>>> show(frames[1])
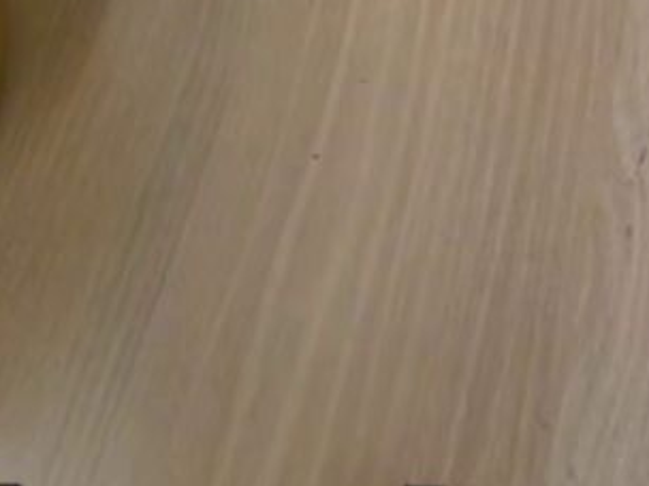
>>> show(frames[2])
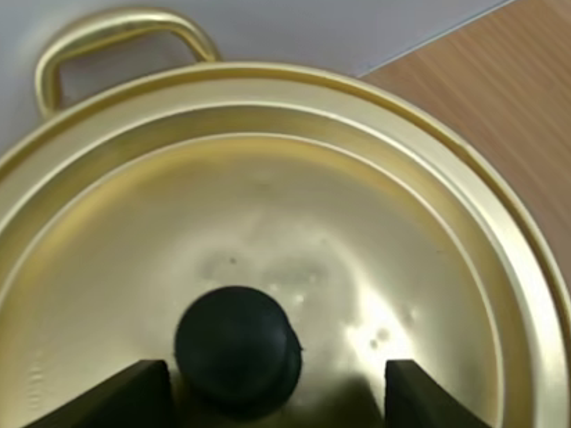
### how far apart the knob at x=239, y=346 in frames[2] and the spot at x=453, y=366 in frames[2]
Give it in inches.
2.2 in

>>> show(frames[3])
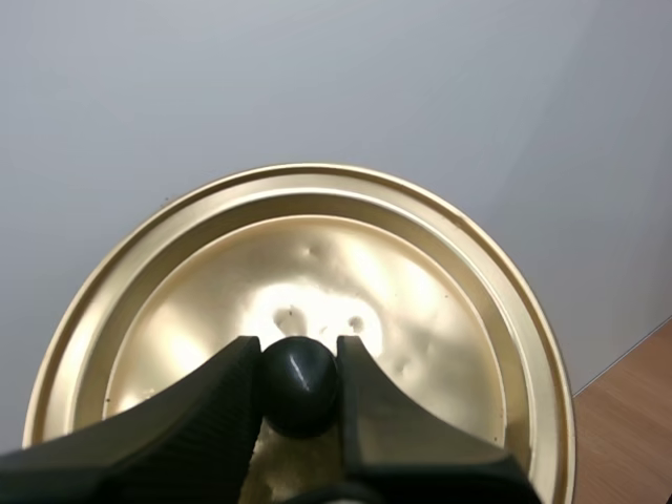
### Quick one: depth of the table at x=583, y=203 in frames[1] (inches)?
8.8 in

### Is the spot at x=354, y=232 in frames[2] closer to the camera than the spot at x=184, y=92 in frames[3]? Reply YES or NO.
YES

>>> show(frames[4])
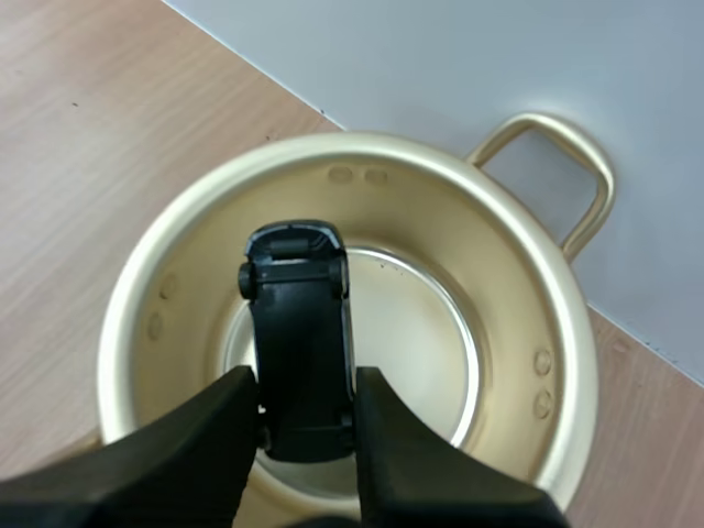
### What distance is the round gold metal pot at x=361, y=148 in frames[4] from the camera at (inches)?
6.4 in

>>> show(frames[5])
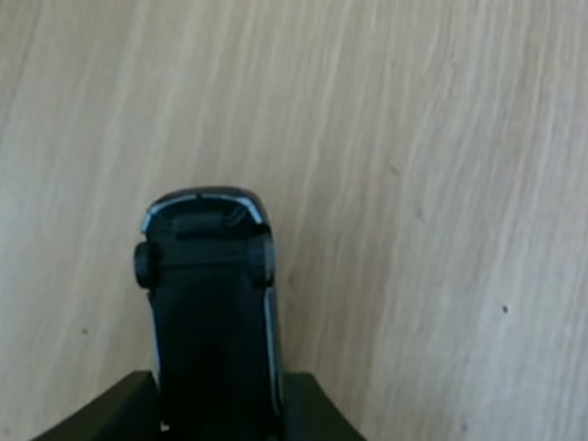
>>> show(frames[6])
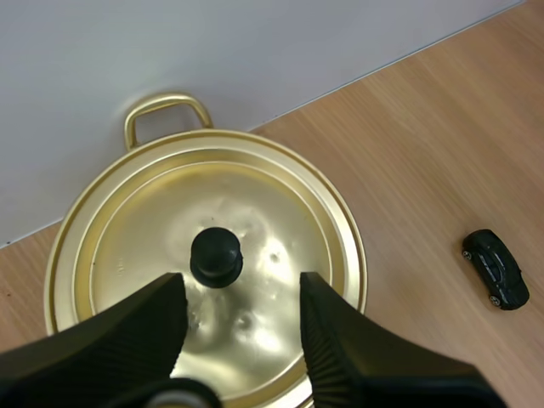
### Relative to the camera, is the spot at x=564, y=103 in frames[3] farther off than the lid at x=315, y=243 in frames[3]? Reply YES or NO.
YES

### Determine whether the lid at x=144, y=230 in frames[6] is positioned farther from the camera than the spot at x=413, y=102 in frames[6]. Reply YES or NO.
NO

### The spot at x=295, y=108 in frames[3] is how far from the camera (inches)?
11.7 in

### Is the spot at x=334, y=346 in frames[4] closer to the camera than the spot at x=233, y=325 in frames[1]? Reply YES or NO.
YES

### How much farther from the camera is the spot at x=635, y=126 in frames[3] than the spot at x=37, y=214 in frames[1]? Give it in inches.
8.8 in

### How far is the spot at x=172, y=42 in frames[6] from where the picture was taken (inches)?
6.8 in

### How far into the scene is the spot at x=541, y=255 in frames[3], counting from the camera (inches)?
17.6 in

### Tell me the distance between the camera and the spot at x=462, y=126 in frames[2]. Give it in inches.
9.1 in

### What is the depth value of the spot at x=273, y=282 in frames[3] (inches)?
6.1 in

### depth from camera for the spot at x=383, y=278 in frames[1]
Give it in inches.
8.5 in

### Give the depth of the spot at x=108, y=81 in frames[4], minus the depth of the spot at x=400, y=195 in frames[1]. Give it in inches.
1.8 in

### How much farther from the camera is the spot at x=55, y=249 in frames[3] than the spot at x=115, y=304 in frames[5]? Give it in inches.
5.1 in

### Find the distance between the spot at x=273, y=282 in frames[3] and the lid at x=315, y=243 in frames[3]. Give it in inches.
0.9 in

